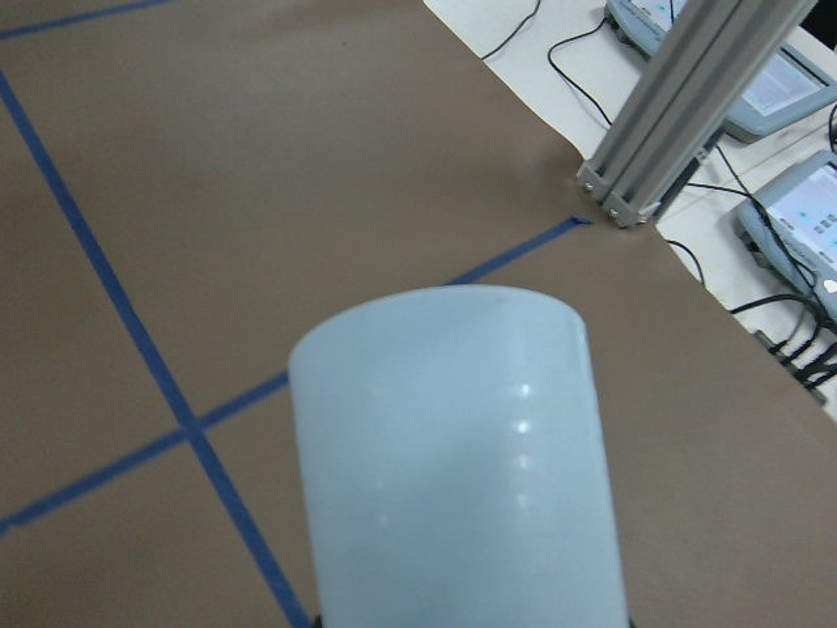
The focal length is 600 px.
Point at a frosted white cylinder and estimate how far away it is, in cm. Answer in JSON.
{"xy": [446, 411], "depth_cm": 12.7}
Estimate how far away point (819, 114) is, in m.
0.839
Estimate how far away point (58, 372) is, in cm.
37.1
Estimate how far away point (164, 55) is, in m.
0.527
